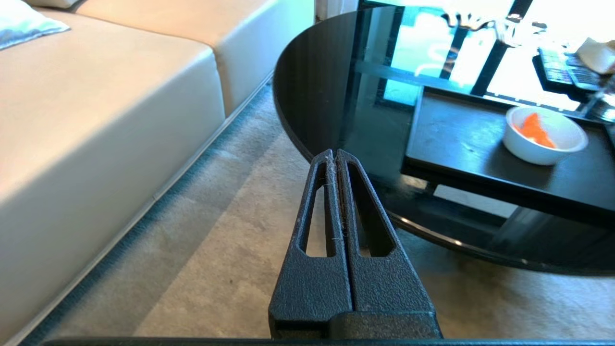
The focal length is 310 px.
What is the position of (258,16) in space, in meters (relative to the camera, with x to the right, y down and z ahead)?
(-0.170, -0.571, 1.096)

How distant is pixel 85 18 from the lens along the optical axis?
1.00 m

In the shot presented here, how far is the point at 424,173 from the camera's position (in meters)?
0.53

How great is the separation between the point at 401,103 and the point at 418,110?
2.16 inches

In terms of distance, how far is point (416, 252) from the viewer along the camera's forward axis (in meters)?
0.93

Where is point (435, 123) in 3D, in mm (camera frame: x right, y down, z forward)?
(250, -110, 615)

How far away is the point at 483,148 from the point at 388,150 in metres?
0.17

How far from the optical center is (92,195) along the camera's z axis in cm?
65.8

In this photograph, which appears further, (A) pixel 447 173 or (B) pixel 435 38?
(B) pixel 435 38

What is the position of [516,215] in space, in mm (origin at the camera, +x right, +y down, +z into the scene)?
(321, 54, 480)

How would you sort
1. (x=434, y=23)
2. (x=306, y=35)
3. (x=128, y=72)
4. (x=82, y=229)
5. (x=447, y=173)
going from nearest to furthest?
(x=447, y=173) < (x=82, y=229) < (x=128, y=72) < (x=306, y=35) < (x=434, y=23)

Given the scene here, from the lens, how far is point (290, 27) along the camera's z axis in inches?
54.75

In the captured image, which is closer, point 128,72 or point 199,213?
point 128,72

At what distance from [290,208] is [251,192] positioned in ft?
0.50

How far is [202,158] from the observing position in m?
1.20

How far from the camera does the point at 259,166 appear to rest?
1.16 m

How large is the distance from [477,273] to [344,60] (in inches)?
27.19

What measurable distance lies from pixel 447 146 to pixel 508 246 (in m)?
0.20

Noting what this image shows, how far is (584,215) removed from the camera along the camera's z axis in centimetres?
48.2

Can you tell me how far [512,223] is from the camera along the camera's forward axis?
468mm

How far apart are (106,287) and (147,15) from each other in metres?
0.85

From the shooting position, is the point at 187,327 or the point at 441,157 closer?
the point at 441,157

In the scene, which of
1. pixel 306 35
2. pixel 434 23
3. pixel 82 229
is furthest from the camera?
pixel 434 23
